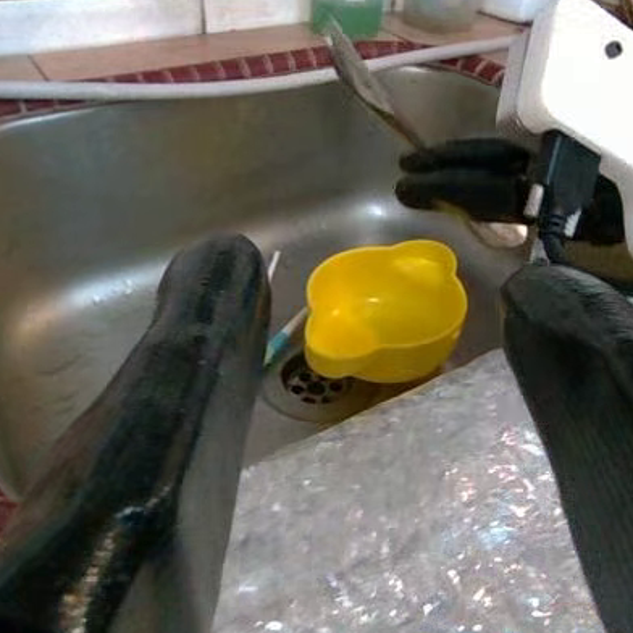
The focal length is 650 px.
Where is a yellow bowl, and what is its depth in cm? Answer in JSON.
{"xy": [381, 306], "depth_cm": 44.9}
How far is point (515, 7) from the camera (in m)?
0.603
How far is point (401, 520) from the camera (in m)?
0.142
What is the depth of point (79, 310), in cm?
43.6
